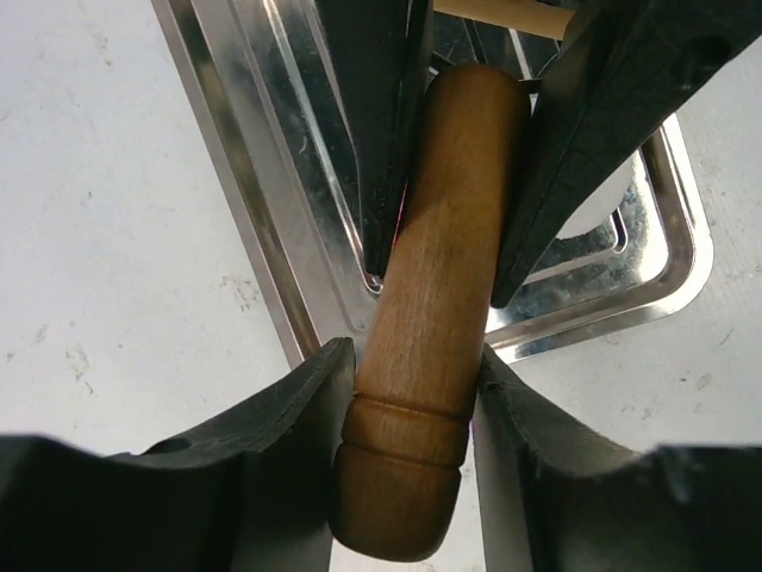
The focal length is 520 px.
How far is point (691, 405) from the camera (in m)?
0.31
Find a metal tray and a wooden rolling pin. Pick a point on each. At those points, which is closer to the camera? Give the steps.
Metal tray: pixel (623, 268), depth ≈ 29.9 cm
Wooden rolling pin: pixel (399, 459), depth ≈ 10.7 cm
Depths: 10.7 < 29.9
Closer to the camera: wooden rolling pin
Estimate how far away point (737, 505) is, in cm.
3.1
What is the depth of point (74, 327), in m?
0.36
